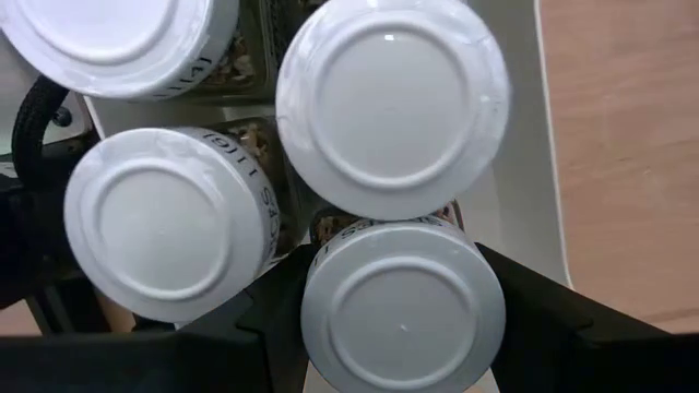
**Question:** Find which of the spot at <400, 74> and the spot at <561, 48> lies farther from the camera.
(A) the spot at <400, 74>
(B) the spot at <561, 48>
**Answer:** (B) the spot at <561, 48>

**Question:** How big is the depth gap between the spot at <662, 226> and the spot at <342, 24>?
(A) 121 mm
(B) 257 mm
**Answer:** (A) 121 mm

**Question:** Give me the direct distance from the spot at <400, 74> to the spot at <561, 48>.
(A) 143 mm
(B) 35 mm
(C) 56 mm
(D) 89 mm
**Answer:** (A) 143 mm

